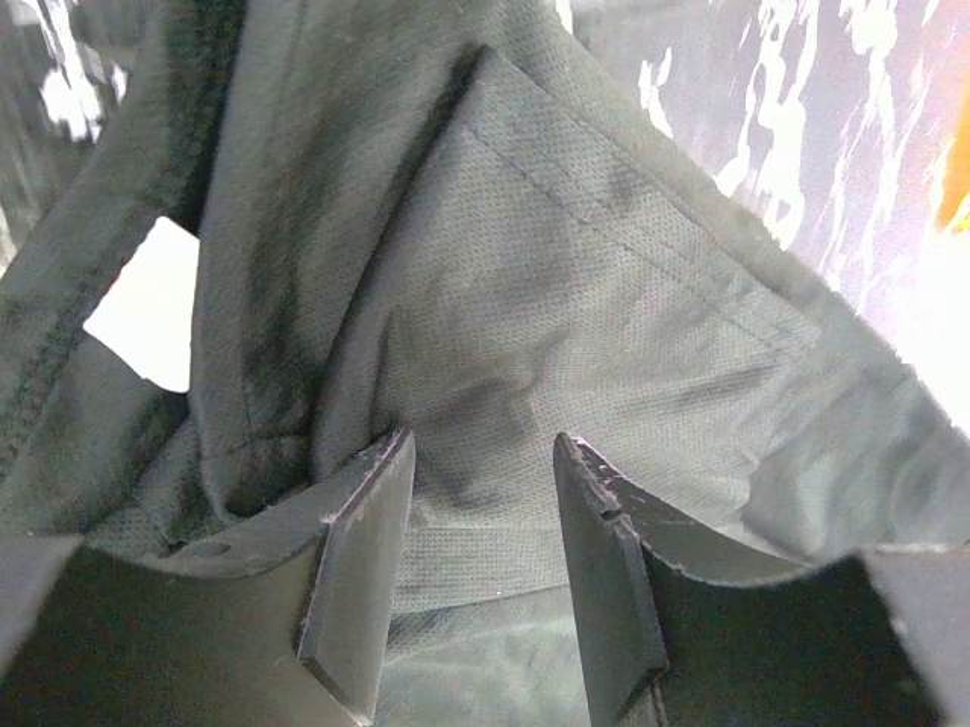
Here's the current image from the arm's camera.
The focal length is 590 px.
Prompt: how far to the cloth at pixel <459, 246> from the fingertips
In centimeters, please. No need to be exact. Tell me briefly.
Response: The gap is 5 cm.

